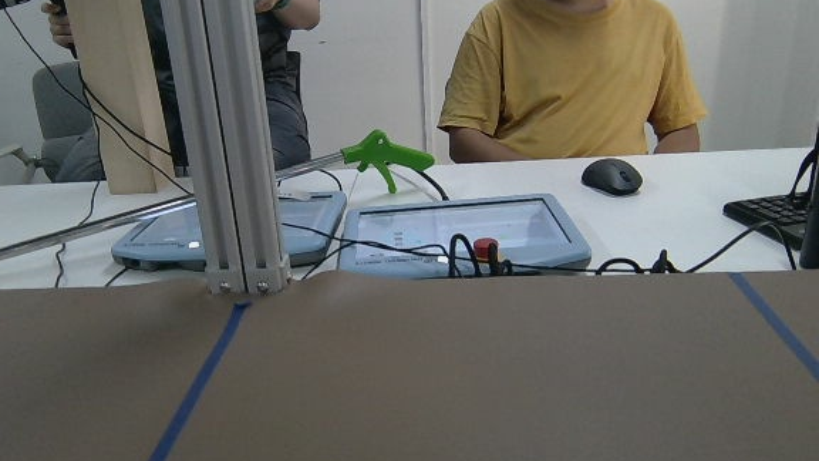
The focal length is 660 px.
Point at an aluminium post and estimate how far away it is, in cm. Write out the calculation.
Position in the image: (216, 96)
Edges: (180, 105), (263, 93)
Apparent size = √((263 - 180)² + (105 - 93)²) = 84 px
Physical size ≈ 6.3 cm
Distance = focal length × physical size / apparent size = 660 × 6.3 / 84 = 49.5 cm
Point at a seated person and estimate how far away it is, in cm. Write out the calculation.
Position in the image: (577, 37)
Edges: (462, 38), (678, 27)
Apparent size = √((678 - 462)² + (38 - 27)²) = 216 px
Physical size ≈ 48.1 cm
Distance = focal length × physical size / apparent size = 660 × 48.1 / 216 = 147.0 cm
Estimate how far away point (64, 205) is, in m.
1.182
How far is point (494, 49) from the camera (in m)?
1.445
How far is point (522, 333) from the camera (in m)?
0.476
